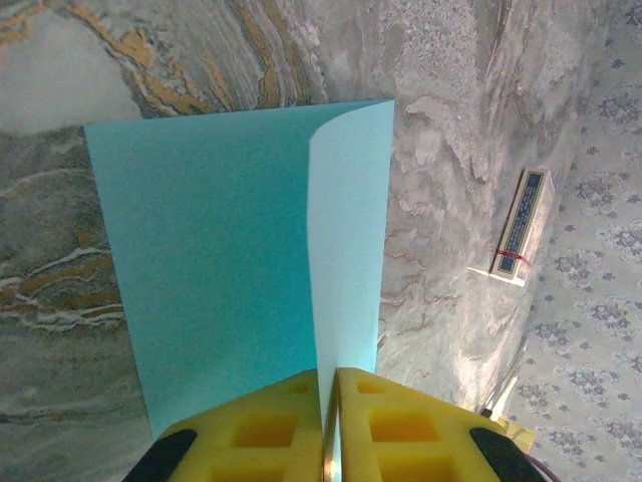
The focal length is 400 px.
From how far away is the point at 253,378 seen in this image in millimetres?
105

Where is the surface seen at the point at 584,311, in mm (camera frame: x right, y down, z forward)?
(386, 105, 581)

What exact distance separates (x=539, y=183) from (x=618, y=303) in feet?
1.250

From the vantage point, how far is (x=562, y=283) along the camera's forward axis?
1.944 feet

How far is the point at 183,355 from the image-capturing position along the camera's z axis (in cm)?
8.8

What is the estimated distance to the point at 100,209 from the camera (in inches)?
2.70

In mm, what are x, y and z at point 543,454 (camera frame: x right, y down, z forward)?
(368, 360, 660)

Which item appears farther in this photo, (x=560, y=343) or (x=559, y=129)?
(x=560, y=343)

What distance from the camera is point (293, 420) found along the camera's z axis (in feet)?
0.225

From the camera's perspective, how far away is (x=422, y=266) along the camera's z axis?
195 millimetres

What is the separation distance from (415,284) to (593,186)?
0.491 m

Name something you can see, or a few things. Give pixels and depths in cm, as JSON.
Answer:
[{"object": "sheet", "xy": [212, 250], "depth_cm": 8.4}]

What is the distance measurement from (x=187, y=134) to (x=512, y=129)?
0.786 ft

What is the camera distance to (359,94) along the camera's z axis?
118 millimetres

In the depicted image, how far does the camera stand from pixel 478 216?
9.75 inches

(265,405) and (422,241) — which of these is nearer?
(265,405)

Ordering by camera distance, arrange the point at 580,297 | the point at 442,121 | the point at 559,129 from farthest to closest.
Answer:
the point at 580,297
the point at 559,129
the point at 442,121

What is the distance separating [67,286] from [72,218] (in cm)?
1.2
